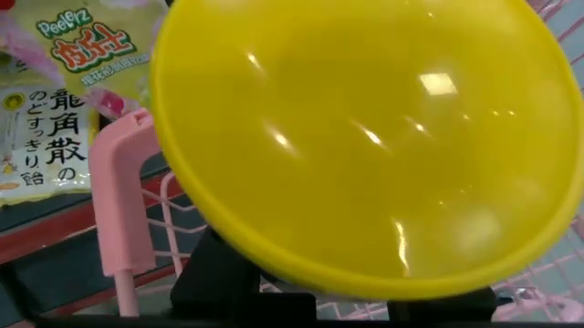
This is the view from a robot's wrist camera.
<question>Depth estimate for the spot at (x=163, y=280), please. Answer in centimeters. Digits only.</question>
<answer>76</answer>
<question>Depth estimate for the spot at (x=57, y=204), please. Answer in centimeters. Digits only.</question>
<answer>37</answer>
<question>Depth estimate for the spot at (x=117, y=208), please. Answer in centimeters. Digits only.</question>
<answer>14</answer>
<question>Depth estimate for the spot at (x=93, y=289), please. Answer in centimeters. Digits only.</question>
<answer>72</answer>
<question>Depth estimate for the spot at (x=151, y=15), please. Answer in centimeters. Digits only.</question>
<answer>26</answer>
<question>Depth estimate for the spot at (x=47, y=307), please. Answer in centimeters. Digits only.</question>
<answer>72</answer>
